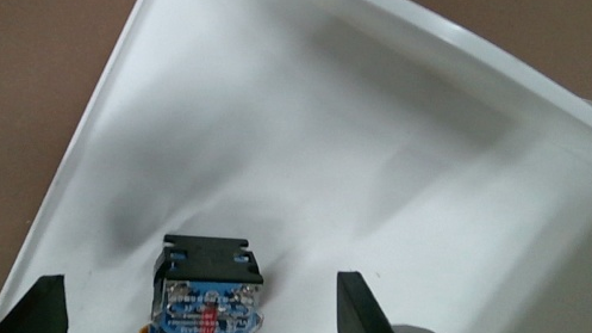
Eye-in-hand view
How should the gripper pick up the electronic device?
Gently by its sides, avoiding the exposed components.
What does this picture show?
A small electronic device with a black part and a blue circuit board sits in a white tray on a brown surface, with dark gripper fingers at the bottom edge.
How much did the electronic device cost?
I can't tell its price from the photo.
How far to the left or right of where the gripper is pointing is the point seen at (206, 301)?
0.2 centimeters right
